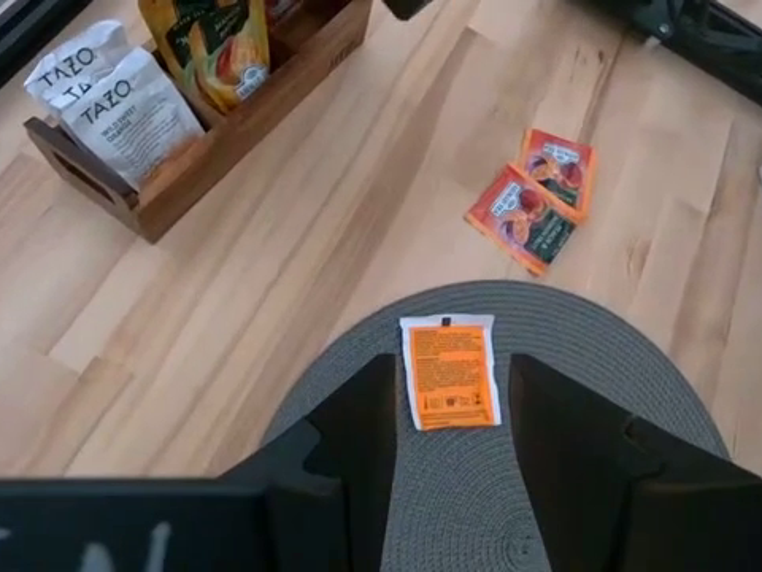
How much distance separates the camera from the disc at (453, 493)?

From the viewpoint of this photo, the disc at (453, 493) is 13.3 inches away.

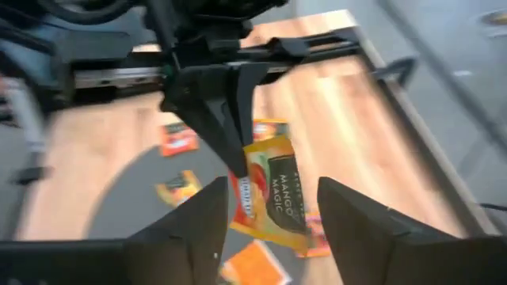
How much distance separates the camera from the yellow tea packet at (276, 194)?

From the viewpoint of this photo, the yellow tea packet at (276, 194) is 6.2 inches away.

